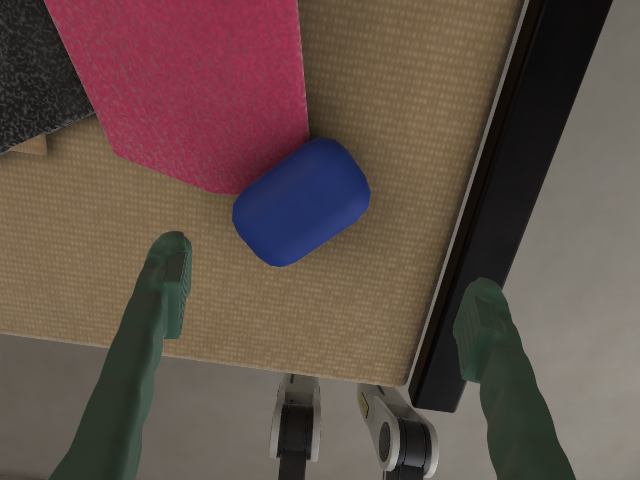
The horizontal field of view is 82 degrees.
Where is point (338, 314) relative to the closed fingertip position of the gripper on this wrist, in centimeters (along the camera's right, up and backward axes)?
(1.2, -4.1, -13.4)

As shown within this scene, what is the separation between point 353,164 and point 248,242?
3.28 inches

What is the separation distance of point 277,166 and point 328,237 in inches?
2.17

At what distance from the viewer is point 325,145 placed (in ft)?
0.72

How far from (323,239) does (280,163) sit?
0.06m

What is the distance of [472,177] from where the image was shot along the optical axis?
3.303ft

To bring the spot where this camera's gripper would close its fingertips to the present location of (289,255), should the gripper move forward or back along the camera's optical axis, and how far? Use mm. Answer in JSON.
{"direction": "forward", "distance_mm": 63}

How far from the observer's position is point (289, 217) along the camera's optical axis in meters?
0.23

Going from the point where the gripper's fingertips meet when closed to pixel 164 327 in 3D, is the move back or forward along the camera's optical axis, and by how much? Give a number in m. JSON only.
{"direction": "back", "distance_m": 0.039}

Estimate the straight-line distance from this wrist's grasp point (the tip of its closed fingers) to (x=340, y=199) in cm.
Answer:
6.6

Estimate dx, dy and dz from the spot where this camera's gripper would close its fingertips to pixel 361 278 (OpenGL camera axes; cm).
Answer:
(3.0, -1.0, -12.1)

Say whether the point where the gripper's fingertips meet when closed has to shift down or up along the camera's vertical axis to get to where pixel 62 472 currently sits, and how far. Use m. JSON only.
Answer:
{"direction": "down", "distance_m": 0.021}

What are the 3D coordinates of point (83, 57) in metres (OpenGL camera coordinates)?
(-0.141, 0.109, -0.221)

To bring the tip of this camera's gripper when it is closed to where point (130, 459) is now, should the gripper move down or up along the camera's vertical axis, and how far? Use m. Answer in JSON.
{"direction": "down", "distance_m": 0.026}

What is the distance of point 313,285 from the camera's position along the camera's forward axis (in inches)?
11.79

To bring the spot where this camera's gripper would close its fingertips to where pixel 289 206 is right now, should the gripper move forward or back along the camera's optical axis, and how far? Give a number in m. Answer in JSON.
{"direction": "forward", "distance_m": 0.048}

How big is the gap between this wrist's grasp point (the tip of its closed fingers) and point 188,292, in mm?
64

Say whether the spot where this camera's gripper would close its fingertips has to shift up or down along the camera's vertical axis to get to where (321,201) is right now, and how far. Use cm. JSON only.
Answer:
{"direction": "up", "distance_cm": 4.4}

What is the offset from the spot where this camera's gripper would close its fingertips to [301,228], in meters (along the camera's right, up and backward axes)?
(-0.015, 0.028, -0.053)

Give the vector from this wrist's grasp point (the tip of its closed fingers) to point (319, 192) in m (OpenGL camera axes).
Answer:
(-0.004, 0.049, -0.045)
